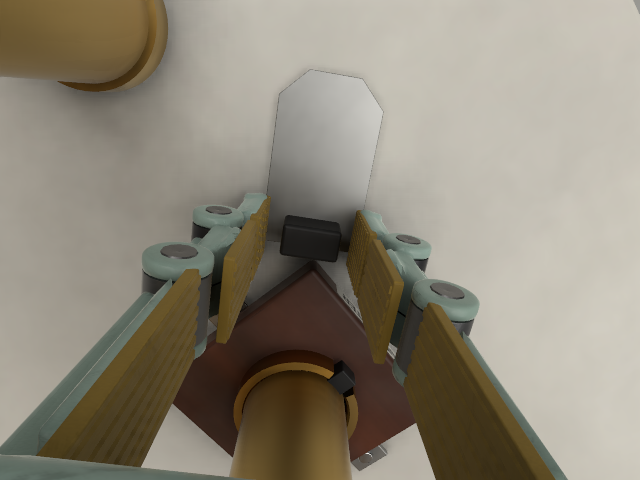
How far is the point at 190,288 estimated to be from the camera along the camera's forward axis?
11.0 centimetres

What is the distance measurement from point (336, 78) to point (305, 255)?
0.290ft

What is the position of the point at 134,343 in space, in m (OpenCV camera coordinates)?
(-0.037, 0.020, 0.081)

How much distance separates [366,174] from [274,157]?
0.160 feet

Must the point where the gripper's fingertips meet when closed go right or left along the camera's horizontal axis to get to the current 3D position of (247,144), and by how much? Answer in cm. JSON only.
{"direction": "left", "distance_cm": 3.2}

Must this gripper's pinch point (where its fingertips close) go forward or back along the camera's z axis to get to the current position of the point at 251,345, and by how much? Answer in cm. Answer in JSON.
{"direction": "forward", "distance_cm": 2.9}

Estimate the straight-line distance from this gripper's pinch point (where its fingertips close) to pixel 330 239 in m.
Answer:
0.01

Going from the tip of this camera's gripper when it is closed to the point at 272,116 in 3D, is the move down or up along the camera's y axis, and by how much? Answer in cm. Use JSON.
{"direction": "up", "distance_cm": 6.5}

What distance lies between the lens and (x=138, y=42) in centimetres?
17.5

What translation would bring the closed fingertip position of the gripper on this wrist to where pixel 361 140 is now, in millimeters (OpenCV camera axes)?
(26, -54, 10)

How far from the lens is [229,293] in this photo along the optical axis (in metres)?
0.13

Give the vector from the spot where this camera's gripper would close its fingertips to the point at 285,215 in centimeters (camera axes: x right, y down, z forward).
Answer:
(-1.3, -1.6, 2.2)

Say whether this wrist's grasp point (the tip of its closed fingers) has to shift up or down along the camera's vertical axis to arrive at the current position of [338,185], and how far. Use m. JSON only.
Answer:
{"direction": "up", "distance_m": 0.032}

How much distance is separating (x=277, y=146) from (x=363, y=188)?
1.97 inches

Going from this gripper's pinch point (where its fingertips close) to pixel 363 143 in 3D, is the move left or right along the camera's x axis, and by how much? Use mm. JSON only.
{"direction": "right", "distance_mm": 28}

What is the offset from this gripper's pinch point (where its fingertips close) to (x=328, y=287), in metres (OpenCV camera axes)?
(0.010, 0.023, 0.019)

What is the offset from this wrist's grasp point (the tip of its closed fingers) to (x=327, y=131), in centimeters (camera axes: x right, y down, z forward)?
(0.9, -5.8, 0.8)

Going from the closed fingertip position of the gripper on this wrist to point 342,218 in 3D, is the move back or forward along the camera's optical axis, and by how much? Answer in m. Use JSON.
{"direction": "forward", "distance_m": 0.023}

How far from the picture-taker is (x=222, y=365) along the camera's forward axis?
233 millimetres

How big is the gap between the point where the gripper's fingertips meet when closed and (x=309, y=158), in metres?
0.05
